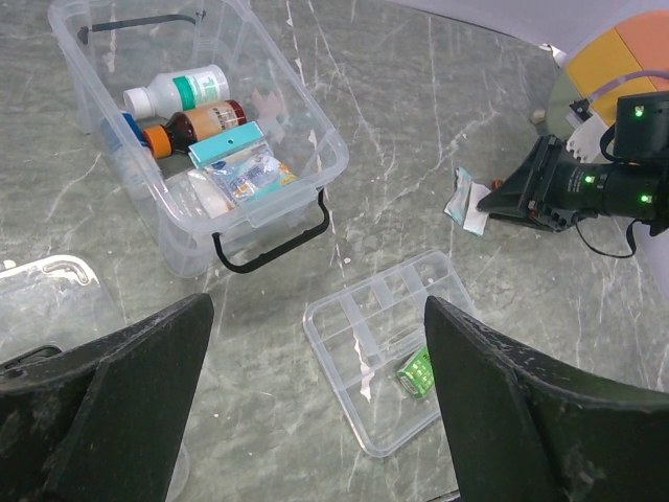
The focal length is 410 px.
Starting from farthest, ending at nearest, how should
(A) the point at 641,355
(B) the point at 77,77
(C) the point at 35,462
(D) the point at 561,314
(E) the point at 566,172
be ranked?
(A) the point at 641,355, (D) the point at 561,314, (E) the point at 566,172, (B) the point at 77,77, (C) the point at 35,462

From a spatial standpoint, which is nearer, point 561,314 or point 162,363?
point 162,363

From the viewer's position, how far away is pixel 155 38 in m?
0.410

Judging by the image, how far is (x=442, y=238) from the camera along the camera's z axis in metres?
0.535

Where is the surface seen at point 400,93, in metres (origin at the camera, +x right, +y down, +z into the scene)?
(0.101, -0.239, 0.610)

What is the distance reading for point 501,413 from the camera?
82 mm

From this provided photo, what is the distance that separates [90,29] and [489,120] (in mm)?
574

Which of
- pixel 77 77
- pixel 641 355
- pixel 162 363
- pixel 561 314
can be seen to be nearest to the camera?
pixel 162 363

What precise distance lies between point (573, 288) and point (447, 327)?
58.4 centimetres

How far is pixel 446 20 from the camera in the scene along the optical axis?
737 millimetres

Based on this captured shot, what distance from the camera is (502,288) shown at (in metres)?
0.545

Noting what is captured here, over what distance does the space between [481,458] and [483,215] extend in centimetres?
53.0

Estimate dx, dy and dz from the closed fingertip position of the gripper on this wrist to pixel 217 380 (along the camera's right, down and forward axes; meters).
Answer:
(-0.104, 0.094, 0.215)

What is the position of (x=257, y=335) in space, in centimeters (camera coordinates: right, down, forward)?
(-7.2, 7.8, 39.3)

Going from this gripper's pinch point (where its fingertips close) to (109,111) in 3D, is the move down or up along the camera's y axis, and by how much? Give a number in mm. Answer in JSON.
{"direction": "up", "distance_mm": 119}

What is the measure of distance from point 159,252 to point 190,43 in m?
0.222

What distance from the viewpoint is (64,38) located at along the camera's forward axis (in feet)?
0.964

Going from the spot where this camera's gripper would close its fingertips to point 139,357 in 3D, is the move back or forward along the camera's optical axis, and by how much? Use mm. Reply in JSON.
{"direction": "back", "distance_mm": 53}

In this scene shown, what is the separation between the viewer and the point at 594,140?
1.615 ft

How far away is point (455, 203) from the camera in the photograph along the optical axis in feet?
1.858

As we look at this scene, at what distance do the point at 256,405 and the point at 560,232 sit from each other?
53.6cm

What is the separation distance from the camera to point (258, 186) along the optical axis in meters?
0.398

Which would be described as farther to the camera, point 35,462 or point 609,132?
point 609,132

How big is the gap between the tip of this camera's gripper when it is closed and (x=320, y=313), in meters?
0.280

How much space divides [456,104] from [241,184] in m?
0.425

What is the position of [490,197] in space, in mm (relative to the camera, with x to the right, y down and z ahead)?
(212, -76, 548)

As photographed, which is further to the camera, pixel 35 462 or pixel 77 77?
pixel 77 77
